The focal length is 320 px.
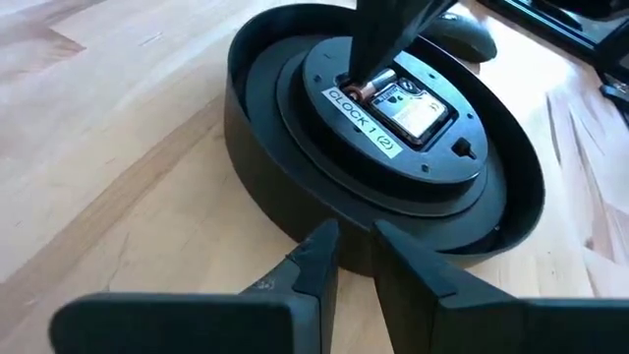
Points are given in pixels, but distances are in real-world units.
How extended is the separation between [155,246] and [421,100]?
0.158 m

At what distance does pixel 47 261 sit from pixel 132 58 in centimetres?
12.2

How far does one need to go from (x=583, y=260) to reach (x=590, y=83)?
0.389 meters

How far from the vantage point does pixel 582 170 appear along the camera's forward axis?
0.311m

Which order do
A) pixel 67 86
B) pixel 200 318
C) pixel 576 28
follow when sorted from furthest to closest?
pixel 576 28, pixel 67 86, pixel 200 318

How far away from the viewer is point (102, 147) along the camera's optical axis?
0.145 m

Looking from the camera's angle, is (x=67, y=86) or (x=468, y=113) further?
(x=468, y=113)

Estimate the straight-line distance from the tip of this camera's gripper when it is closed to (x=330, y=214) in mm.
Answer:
19

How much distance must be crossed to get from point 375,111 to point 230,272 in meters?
0.108

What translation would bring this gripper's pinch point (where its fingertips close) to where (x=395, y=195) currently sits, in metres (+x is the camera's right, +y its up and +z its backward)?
(0.028, 0.012, -0.047)

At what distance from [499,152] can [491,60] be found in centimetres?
23.4

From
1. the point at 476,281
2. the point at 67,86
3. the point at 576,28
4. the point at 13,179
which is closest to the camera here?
the point at 476,281

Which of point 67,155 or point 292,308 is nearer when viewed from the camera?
point 292,308

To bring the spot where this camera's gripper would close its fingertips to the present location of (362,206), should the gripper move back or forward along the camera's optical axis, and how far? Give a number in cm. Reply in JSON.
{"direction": "forward", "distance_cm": 4.2}

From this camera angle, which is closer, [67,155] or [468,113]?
[67,155]

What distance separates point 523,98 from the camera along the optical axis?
0.360m

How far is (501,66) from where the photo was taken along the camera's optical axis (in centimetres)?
39.5

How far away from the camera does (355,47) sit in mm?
170

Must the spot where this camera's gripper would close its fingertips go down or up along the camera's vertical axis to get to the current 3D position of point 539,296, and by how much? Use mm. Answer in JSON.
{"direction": "down", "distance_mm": 51}

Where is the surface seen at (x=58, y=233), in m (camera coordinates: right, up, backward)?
(-0.098, -0.020, -0.119)

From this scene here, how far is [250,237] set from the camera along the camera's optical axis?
0.477ft

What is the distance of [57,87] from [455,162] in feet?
0.672

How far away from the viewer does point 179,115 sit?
0.171 meters

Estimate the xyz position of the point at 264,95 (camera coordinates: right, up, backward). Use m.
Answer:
(-0.028, 0.045, -0.170)

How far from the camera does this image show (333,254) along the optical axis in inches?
3.21

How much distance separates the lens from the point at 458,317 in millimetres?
43

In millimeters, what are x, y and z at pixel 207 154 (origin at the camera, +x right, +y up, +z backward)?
(-56, 13, -164)
